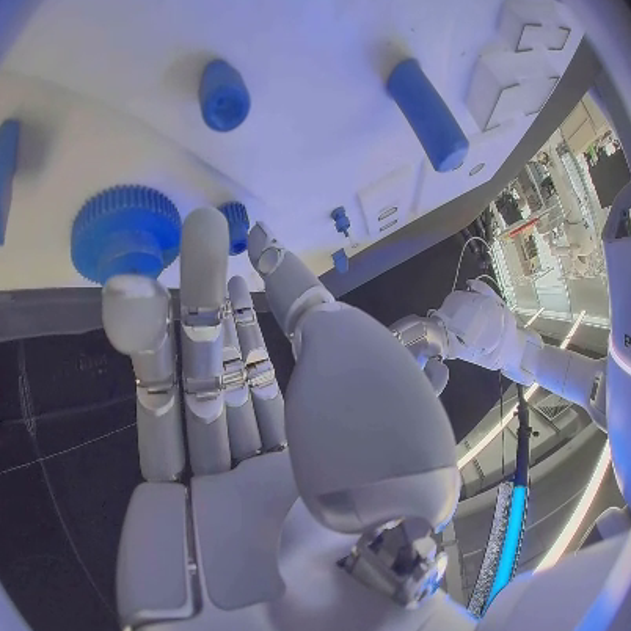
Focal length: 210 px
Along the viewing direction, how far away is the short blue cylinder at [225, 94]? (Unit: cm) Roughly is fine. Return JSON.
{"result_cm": 4}
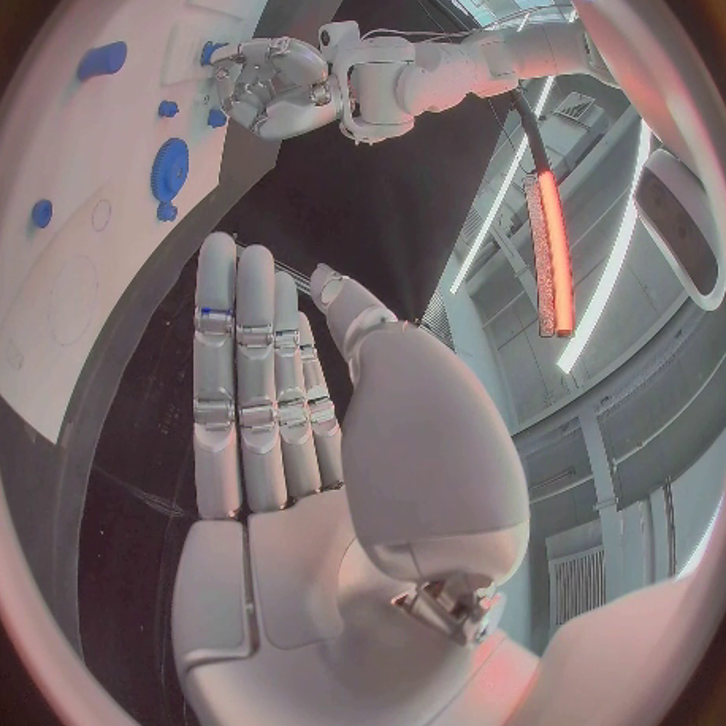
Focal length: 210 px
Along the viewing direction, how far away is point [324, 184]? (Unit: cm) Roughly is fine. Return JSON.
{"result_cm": 91}
